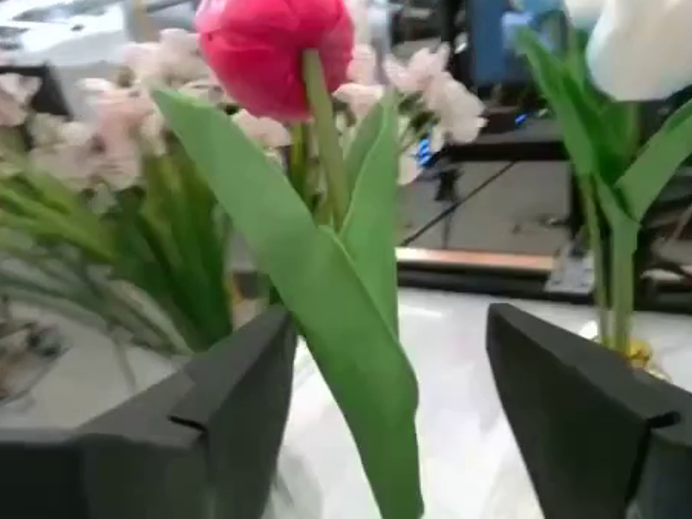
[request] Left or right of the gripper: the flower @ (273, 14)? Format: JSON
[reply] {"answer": "left"}
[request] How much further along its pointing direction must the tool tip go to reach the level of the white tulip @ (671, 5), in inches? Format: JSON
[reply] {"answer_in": 2.3}
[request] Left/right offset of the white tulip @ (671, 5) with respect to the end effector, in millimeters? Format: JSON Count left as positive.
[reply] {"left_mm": -83}
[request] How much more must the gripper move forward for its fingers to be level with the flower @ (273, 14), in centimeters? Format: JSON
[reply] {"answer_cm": 2.3}
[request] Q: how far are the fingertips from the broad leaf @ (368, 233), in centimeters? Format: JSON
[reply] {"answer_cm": 2.3}
